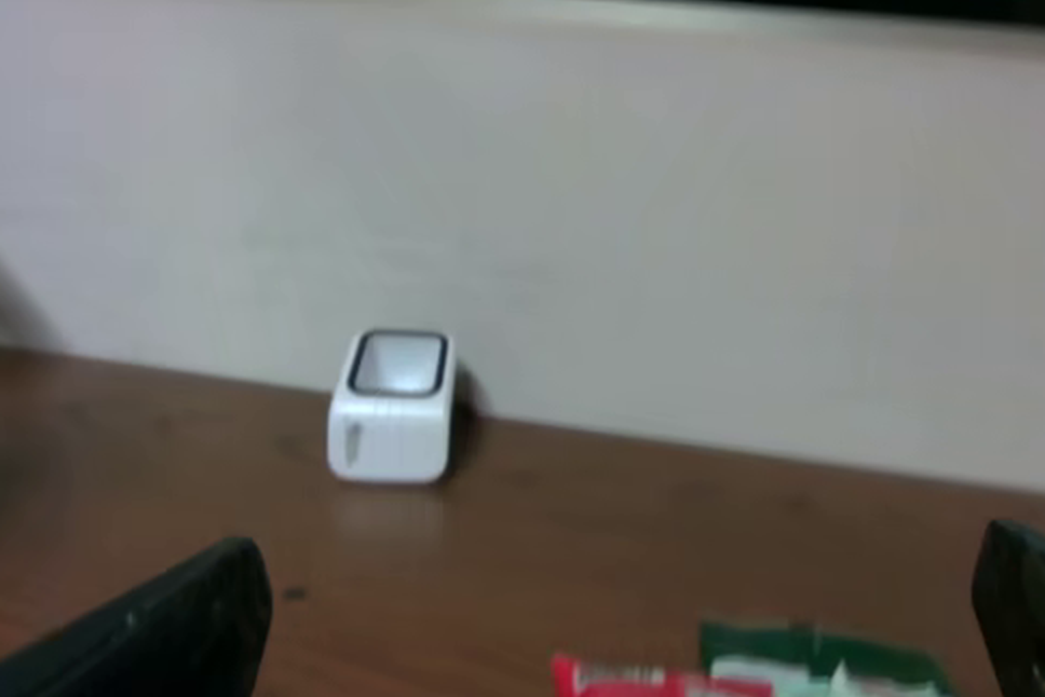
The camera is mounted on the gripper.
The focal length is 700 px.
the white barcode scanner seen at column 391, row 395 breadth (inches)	3.4
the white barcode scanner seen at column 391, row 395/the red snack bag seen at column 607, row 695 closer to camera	red snack bag
